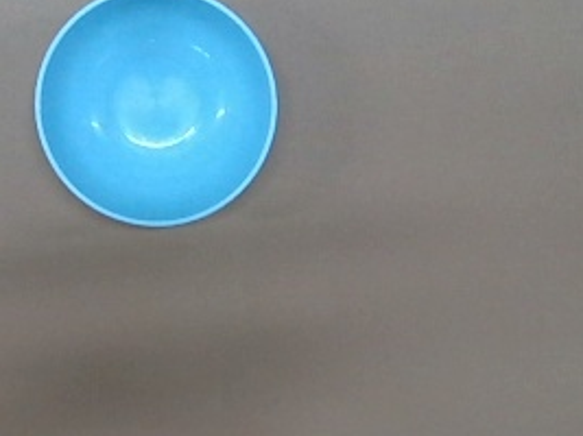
The breadth of the blue bowl at [156, 81] is about 13.4 centimetres.
Relative to the camera, the blue bowl at [156, 81] sits at a depth of 50.3 centimetres.
